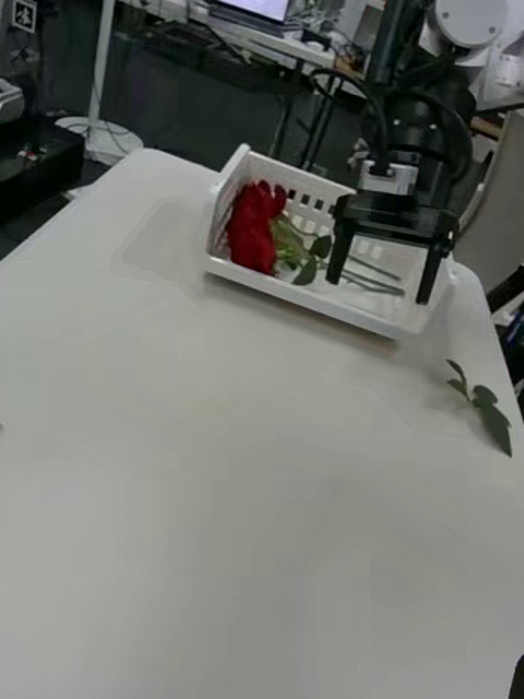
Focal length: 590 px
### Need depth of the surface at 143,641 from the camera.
1.4 ft

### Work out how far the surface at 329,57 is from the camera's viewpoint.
8.8 ft

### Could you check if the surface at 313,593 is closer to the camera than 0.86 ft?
no

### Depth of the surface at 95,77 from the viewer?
9.0 ft

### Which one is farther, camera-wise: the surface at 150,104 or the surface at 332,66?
the surface at 150,104

